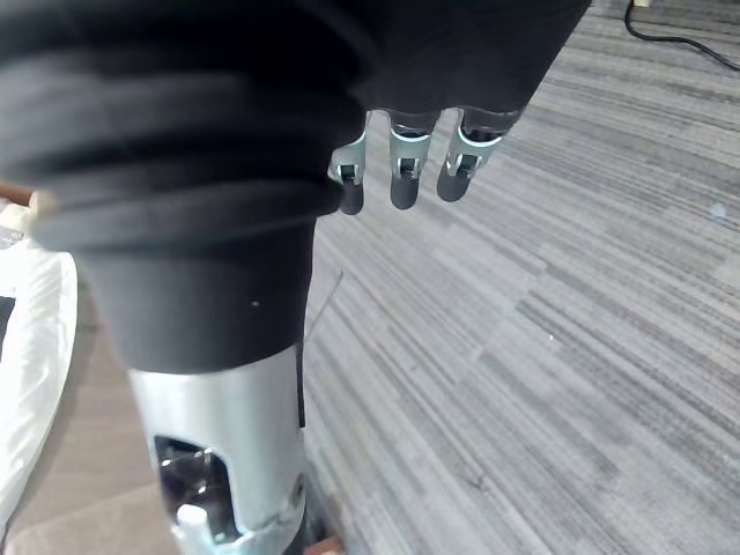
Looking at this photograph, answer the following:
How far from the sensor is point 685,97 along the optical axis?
1.781 ft

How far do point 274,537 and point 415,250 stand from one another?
82.0cm

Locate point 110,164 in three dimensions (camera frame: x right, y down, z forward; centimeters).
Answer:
(-3.4, -1.7, 4.7)

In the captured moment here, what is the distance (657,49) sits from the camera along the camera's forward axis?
579mm

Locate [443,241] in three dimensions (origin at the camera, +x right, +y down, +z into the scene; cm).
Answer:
(18.8, -11.7, 80.7)

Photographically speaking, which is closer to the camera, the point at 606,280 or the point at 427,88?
the point at 427,88

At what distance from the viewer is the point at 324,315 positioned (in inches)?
42.39

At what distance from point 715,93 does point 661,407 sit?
47.9 cm

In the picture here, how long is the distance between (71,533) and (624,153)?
1217 millimetres

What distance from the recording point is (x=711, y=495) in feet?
1.46

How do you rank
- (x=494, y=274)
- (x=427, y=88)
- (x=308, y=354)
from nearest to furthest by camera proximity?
(x=427, y=88), (x=494, y=274), (x=308, y=354)

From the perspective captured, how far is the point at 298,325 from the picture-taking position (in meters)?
0.07

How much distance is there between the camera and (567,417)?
0.58 m

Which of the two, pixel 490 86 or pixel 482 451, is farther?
pixel 482 451

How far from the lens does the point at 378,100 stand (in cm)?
8.6

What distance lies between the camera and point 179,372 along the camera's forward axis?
0.06 m

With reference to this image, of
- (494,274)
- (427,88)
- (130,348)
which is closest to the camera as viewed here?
(130,348)

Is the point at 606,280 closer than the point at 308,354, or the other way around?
the point at 606,280

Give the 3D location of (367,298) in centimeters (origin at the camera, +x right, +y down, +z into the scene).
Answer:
(1.4, 2.0, 95.4)

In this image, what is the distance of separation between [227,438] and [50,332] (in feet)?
4.15

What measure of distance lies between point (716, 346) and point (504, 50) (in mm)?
616

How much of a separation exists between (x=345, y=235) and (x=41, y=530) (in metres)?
0.93

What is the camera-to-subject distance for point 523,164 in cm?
70.2
